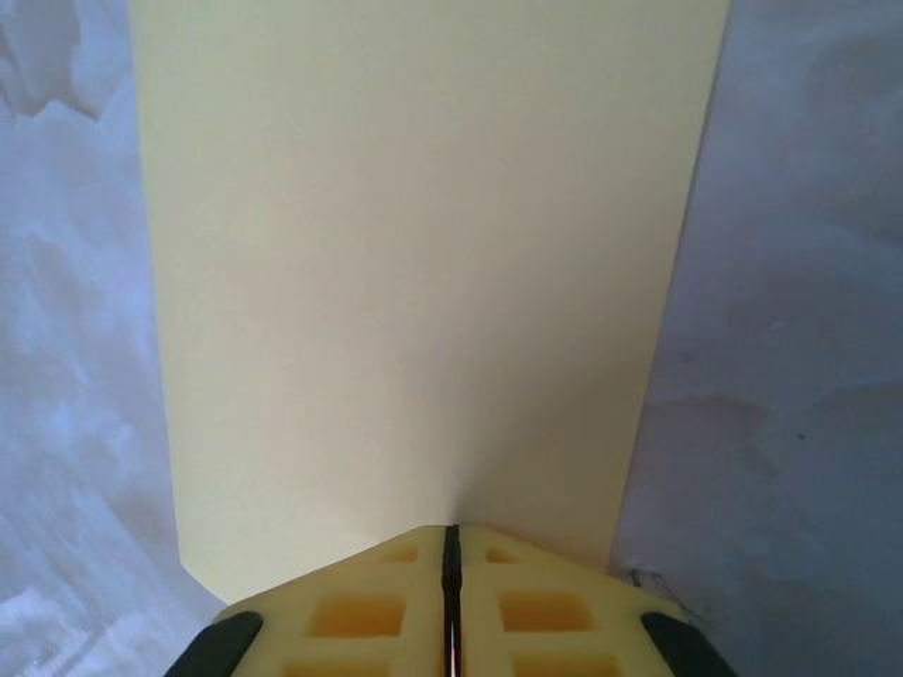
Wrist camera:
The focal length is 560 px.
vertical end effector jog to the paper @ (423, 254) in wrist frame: 4.8 cm up
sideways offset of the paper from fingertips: 0.5 cm left
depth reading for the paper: 8.4 cm
